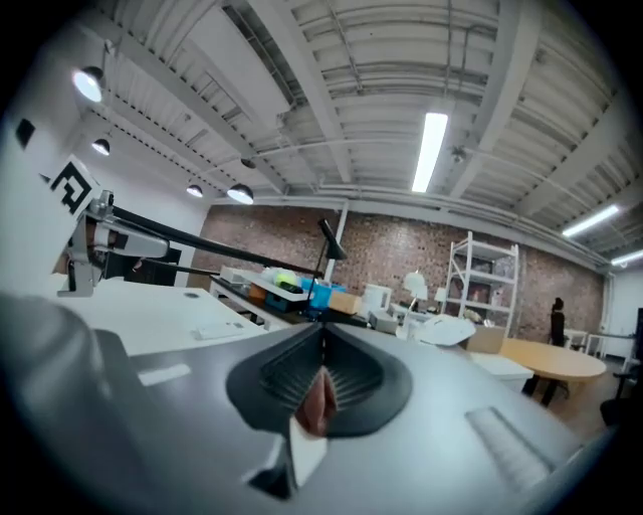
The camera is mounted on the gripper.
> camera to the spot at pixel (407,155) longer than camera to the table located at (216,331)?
yes
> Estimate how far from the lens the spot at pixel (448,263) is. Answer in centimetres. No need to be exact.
219 cm
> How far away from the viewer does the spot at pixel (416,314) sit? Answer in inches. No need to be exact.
64 in
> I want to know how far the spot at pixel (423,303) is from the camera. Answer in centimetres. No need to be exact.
220 cm
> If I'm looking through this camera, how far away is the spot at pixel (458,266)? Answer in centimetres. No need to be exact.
208 cm
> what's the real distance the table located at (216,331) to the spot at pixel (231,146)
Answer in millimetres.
3212 mm
